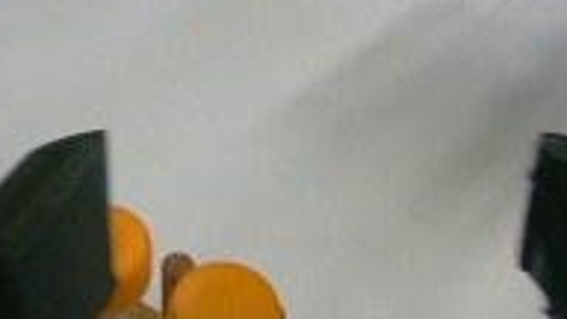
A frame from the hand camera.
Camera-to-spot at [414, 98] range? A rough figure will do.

0.37 m.

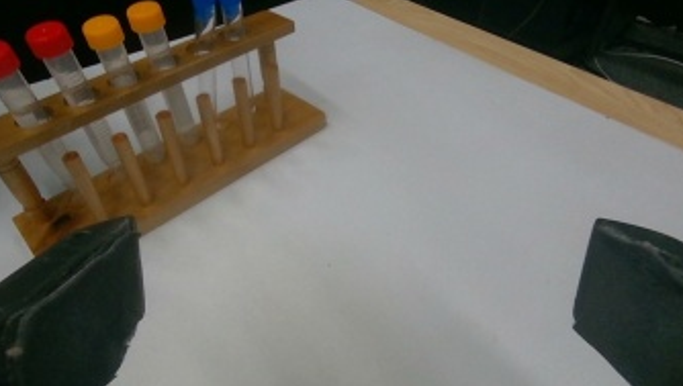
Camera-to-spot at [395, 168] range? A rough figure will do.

0.35 m.

